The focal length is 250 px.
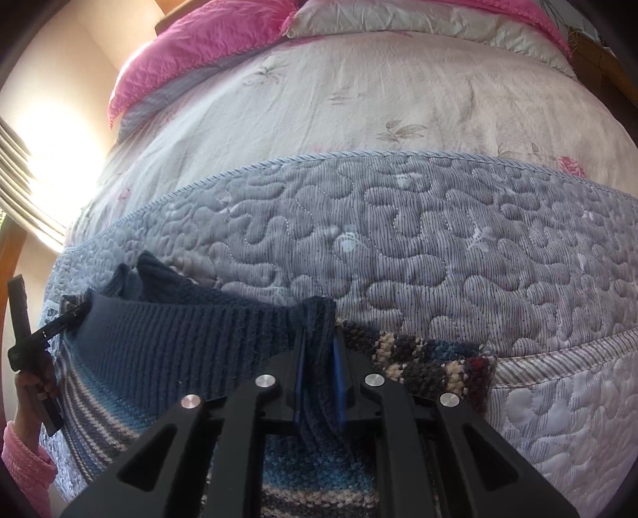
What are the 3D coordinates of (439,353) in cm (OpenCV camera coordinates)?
(6.1, 4.1, 10.9)

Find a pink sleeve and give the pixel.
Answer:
[24, 470]

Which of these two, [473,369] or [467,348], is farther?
[467,348]

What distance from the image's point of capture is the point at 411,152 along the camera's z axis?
17.4 cm

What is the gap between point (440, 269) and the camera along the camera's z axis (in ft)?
0.417

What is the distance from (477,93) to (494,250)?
0.812ft

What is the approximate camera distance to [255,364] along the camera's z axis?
4.55 inches

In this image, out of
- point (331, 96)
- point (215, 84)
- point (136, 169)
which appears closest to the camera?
point (331, 96)

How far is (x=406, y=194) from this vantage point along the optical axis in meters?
0.150

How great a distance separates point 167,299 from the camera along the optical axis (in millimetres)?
161

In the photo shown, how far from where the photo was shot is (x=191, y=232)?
0.647ft

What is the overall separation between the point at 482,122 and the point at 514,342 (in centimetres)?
22.5

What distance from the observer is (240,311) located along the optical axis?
130 mm

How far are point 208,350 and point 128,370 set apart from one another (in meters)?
0.089

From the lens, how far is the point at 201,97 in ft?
1.230

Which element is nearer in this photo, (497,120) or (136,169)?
(497,120)

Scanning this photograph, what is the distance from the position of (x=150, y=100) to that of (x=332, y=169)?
0.734m

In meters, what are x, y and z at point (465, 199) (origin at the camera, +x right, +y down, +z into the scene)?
(0.101, -0.050, 0.141)
